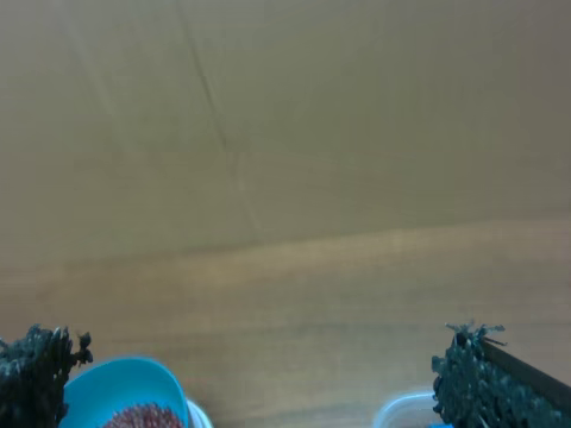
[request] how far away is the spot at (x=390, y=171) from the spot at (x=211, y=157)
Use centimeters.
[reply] Roughly 24.1 cm.
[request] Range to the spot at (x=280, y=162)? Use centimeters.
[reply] That's 51.9 cm.
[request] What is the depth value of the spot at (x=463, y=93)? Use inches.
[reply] Maybe 17.7 in.
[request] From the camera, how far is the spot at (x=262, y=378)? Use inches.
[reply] Close to 17.7 in.
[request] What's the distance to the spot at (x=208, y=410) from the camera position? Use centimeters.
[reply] I'd estimate 43.2 cm.
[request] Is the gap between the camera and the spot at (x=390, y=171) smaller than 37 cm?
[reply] no
